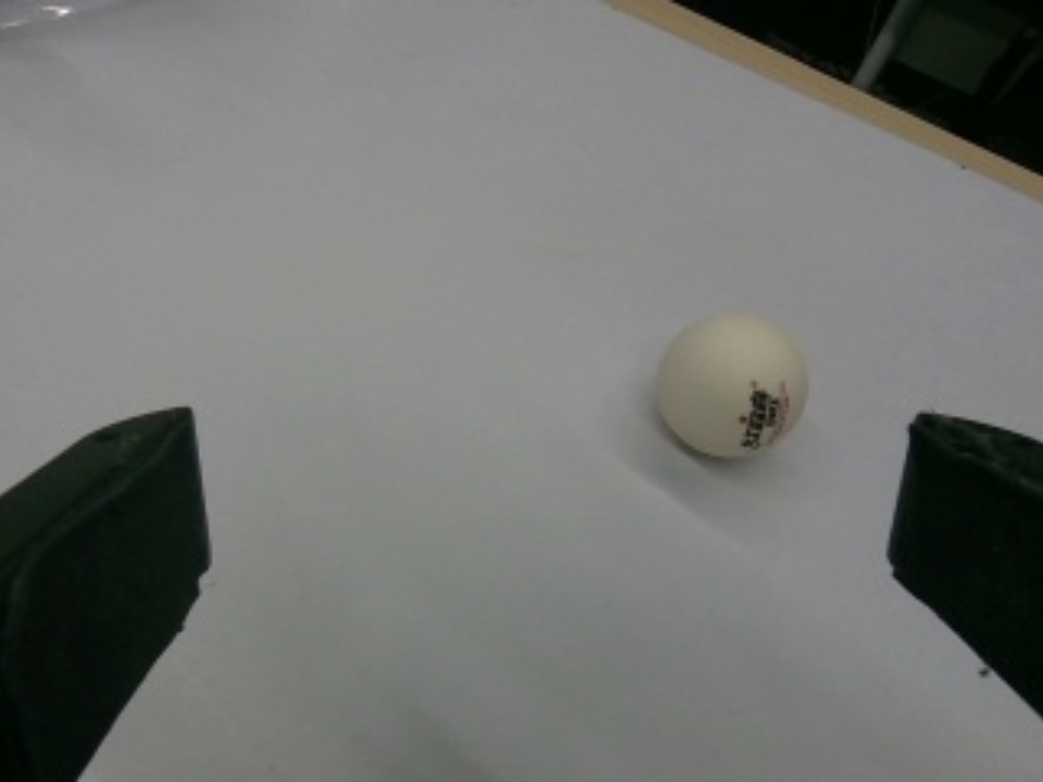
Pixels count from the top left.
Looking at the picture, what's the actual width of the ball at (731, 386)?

38mm

